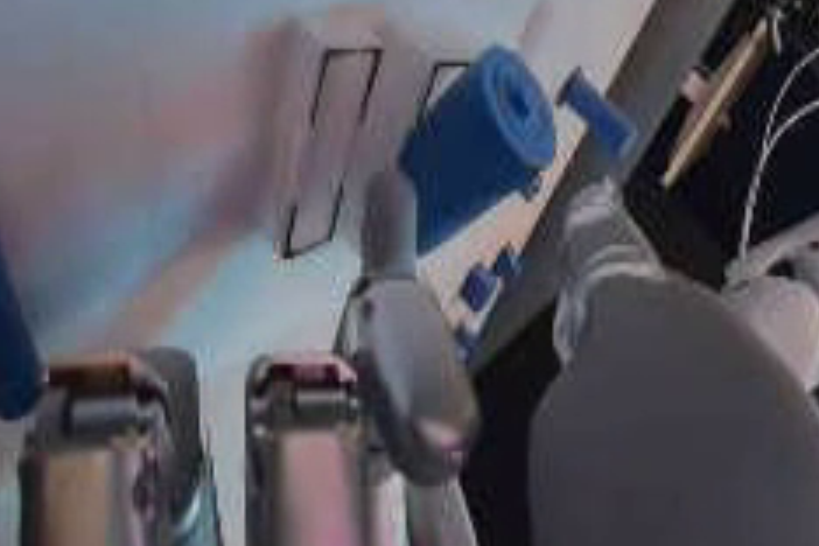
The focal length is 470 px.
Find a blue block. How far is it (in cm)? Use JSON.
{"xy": [488, 141], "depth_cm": 12.1}
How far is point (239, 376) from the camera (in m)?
0.166
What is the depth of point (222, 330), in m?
0.143
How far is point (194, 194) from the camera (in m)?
0.104
